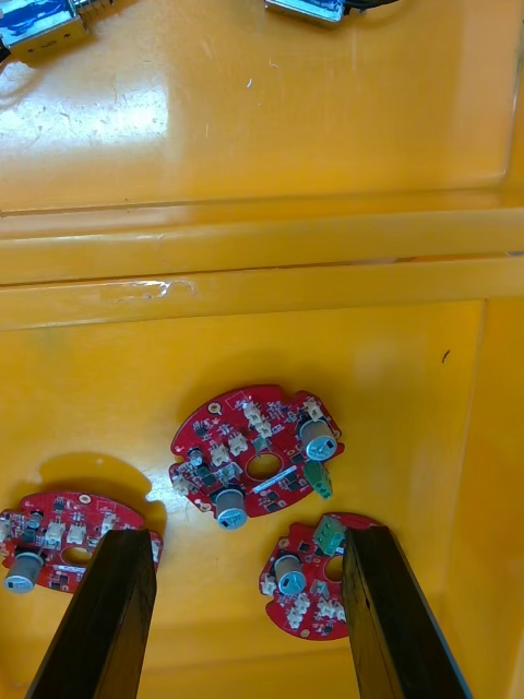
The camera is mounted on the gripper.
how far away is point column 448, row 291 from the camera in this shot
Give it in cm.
15.0 cm
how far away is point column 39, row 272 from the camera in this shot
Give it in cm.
13.8 cm
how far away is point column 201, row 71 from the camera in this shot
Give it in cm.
17.8 cm
